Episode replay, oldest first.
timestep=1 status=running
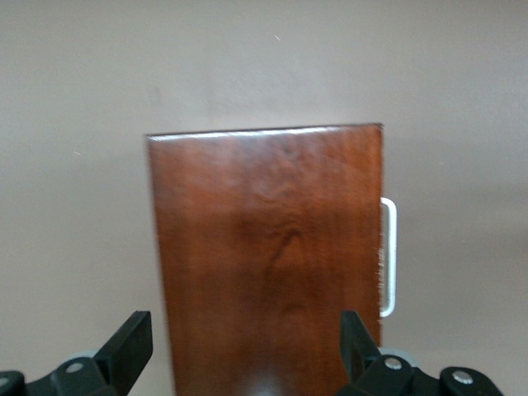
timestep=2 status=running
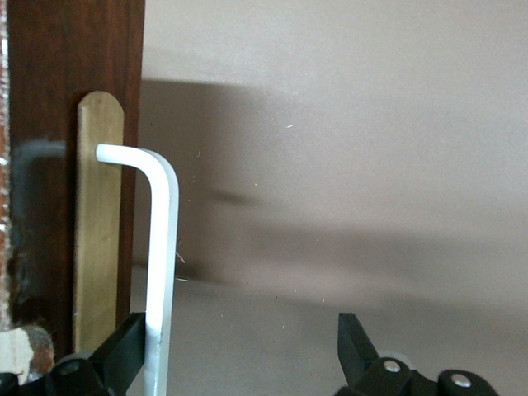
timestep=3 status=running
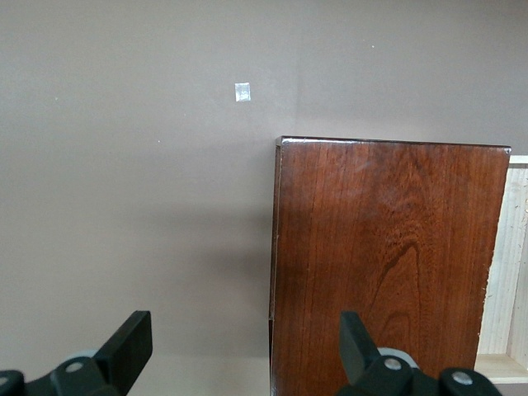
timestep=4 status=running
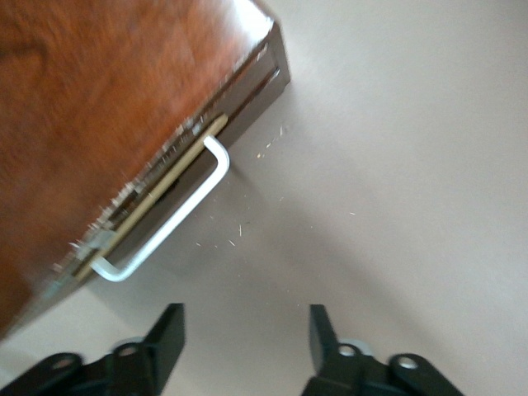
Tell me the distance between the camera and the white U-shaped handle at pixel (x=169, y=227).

27.6 centimetres

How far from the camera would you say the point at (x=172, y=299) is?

47.1 centimetres

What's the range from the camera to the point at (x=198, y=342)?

48.2 centimetres

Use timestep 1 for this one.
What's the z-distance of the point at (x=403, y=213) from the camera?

57.0 centimetres

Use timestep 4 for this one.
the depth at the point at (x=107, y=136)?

21.0 centimetres

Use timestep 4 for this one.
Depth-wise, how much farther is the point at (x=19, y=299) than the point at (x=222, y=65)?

5.2 centimetres

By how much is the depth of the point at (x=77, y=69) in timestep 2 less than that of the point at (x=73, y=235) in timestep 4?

10.2 centimetres

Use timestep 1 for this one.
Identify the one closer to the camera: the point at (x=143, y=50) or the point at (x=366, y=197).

the point at (x=366, y=197)

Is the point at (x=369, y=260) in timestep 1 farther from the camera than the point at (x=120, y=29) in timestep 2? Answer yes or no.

yes

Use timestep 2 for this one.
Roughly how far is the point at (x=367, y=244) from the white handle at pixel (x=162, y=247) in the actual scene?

18.6 centimetres

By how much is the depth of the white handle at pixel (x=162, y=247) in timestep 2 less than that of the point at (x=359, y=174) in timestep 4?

27.3 centimetres

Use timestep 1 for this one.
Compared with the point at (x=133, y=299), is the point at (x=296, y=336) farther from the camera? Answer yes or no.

no

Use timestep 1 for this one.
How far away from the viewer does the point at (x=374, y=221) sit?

35.6 centimetres

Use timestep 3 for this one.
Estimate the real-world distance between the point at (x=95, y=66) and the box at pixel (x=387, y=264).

54.0 centimetres

